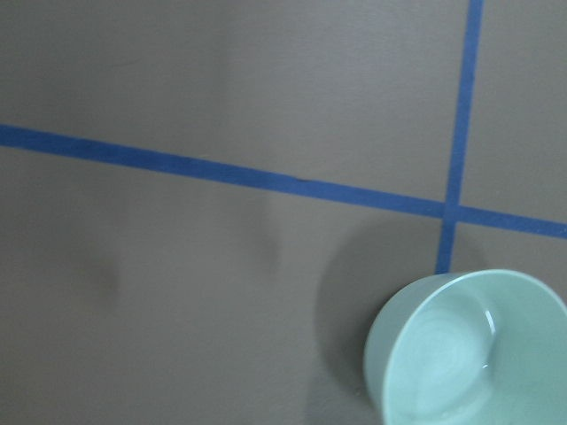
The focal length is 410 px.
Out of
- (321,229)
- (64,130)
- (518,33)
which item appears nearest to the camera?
(64,130)

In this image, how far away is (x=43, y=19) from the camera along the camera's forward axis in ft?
0.618

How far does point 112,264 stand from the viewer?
7.91 inches

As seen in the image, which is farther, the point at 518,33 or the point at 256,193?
the point at 518,33

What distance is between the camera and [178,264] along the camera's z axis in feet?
0.680

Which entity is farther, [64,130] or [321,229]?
[321,229]

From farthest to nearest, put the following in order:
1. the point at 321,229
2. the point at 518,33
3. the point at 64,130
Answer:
the point at 518,33, the point at 321,229, the point at 64,130

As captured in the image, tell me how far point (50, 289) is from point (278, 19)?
0.175 metres

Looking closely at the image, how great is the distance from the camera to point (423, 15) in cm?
22.8

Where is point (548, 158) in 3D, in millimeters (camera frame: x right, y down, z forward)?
(164, -35, 253)

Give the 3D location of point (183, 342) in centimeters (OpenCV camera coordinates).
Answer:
(-5.1, 6.5, 21.0)

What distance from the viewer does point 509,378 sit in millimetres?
238

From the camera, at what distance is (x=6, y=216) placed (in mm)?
190

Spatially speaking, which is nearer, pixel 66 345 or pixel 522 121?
pixel 66 345

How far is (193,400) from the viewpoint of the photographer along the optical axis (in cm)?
21.3

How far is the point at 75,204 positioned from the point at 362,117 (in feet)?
0.501

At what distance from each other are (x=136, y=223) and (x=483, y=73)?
0.211m

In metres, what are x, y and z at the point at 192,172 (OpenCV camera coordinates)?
(-0.045, -0.021, 0.206)

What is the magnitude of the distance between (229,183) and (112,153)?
57mm

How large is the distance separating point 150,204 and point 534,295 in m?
0.197

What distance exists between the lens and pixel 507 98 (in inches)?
9.59

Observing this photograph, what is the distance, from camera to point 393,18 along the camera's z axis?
0.736 feet

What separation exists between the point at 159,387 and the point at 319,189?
131 mm
